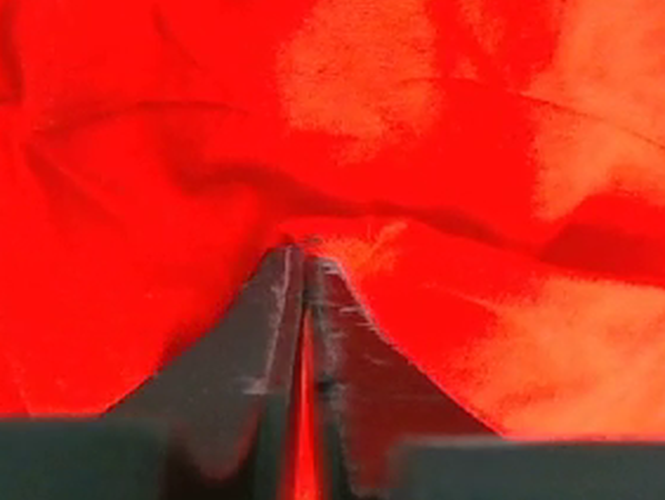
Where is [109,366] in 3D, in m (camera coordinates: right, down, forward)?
(-0.040, 0.021, 0.168)

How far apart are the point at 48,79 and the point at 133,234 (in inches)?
1.25

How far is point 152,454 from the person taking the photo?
3.4cm

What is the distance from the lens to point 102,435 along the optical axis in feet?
0.114

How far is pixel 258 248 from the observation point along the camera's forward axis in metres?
0.171

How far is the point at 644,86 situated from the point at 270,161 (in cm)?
8.0

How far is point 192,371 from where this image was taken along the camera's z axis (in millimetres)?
95

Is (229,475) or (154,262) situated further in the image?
(154,262)

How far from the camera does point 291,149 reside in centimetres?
16.8

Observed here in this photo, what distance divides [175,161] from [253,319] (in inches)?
2.40

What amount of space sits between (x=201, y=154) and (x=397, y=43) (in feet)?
0.136

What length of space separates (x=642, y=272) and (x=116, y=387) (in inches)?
4.44

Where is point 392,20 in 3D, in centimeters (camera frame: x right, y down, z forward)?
(1.1, -4.2, 16.5)

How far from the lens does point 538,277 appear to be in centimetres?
18.6

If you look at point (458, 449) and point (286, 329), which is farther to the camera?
point (286, 329)

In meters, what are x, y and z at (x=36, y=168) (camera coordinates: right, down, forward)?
(-0.052, -0.014, 0.158)

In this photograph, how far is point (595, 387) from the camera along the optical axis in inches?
8.03

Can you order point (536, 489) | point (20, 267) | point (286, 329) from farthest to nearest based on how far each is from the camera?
point (20, 267) > point (286, 329) > point (536, 489)

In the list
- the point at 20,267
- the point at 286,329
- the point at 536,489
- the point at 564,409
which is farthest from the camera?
the point at 564,409

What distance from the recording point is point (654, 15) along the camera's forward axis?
18.3cm

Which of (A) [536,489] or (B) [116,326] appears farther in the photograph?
(B) [116,326]

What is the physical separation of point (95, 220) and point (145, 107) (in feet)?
0.073

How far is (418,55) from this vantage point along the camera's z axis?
0.170 meters
